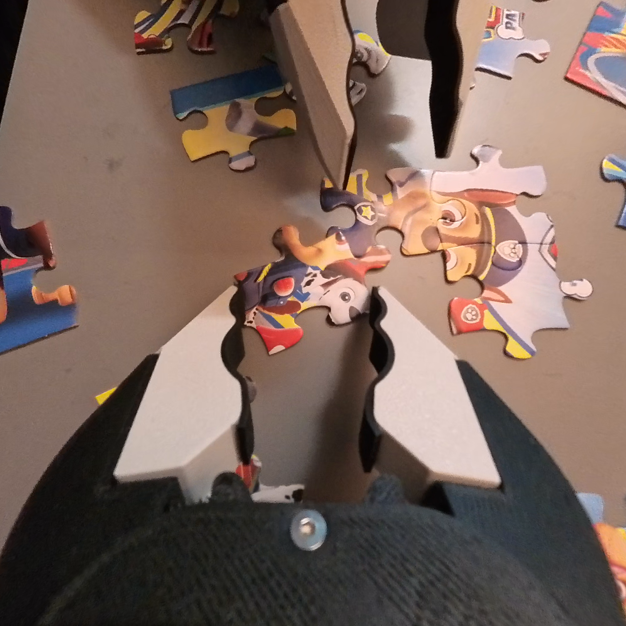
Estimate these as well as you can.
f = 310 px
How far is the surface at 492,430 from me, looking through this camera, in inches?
2.8 in

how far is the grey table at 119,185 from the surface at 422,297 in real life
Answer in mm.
166 mm

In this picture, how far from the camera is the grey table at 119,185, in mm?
161 mm

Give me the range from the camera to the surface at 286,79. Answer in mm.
172 mm

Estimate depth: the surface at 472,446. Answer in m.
0.067 m

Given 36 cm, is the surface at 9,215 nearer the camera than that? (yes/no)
yes

